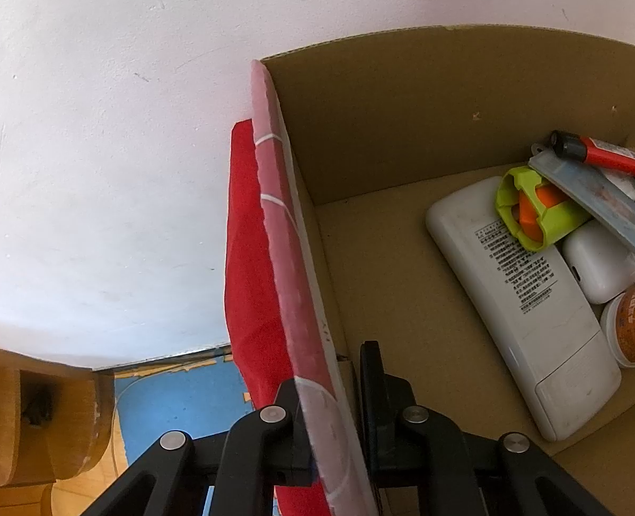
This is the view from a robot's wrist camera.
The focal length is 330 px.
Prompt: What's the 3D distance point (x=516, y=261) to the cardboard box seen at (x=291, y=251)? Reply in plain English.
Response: The vector from point (x=516, y=261) to the cardboard box seen at (x=291, y=251) has a length of 122 millimeters.

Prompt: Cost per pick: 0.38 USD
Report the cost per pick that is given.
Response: The cost per pick is 0.38 USD.

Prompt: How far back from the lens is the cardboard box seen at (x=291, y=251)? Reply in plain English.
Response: Relative to the camera, the cardboard box seen at (x=291, y=251) sits at a depth of 69 millimeters.

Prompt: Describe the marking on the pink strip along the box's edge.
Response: It has thin white lines running across it.

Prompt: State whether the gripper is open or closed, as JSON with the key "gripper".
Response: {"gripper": "open"}

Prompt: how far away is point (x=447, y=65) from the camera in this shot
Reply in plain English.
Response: Seen from the camera, point (x=447, y=65) lies at a depth of 112 millimeters.

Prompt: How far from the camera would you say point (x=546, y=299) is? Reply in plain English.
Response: The estimated depth of point (x=546, y=299) from the camera is 127 millimeters.

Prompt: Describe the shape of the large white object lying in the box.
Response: It is a long, flat rectangular shape with rounded corners.

